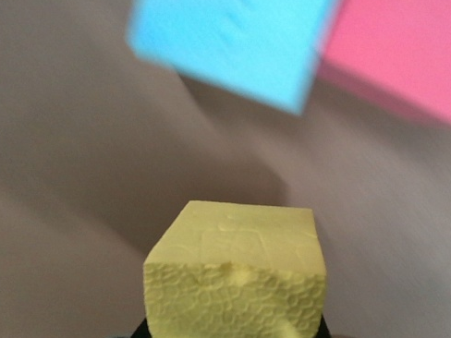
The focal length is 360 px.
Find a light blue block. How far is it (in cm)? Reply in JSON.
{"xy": [237, 28], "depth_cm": 11.4}
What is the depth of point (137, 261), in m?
0.204
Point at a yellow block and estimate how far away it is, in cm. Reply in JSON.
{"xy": [236, 271], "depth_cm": 11.6}
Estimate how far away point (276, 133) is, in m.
0.184
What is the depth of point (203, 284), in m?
0.117
